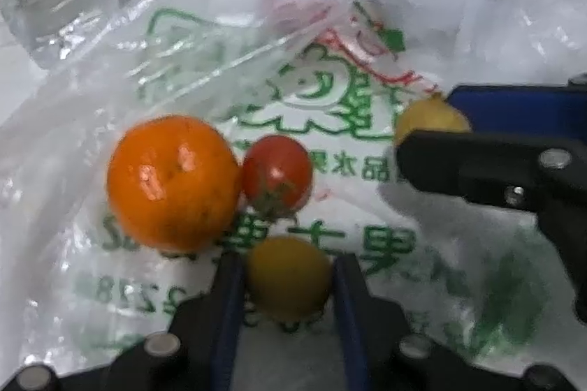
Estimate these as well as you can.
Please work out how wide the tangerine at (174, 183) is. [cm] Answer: That'd be about 4.2 cm.
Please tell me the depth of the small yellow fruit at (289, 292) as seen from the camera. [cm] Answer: Depth: 11.1 cm.
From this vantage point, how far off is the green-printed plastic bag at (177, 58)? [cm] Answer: Roughly 16.5 cm from the viewpoint.
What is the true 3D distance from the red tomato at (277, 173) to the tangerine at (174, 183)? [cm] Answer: roughly 3.5 cm
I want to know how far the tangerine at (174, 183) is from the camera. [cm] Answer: About 12.1 cm from the camera.
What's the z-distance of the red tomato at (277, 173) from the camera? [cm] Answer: Roughly 14.0 cm.
